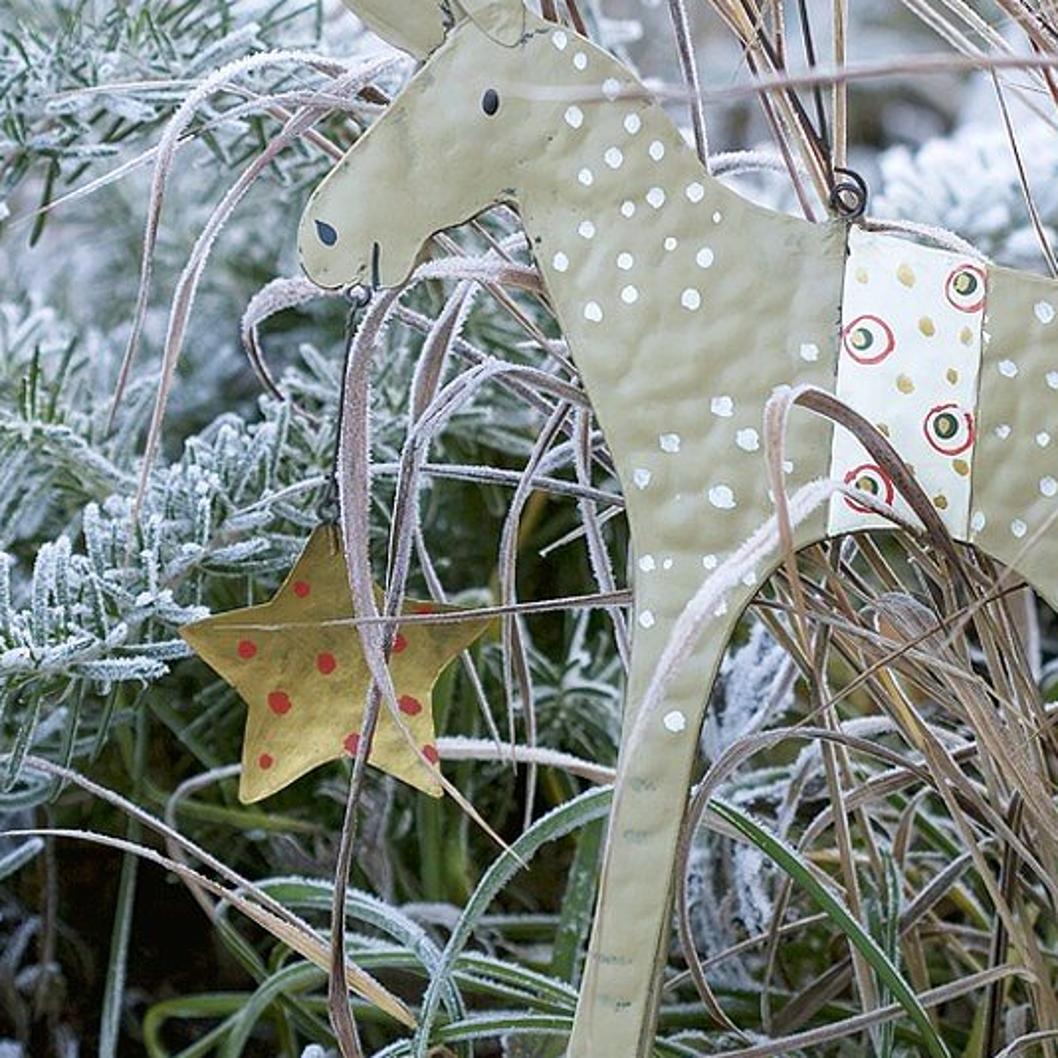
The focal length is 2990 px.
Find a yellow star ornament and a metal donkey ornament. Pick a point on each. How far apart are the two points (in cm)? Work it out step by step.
Yellow star ornament: pixel (325, 676), depth ~ 61.5 cm
Metal donkey ornament: pixel (694, 500), depth ~ 56.2 cm
Difference across the image ~ 8.4 cm
Depth difference = 61.5 - 56.2 = 5.3 cm
Distance = sqrt(difference across the image**2 + depth difference**2) = sqrt(8.4**2 + 5.3**2) = 9.9 cm
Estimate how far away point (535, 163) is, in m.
0.567
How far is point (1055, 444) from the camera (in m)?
0.557
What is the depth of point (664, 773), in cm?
56.4
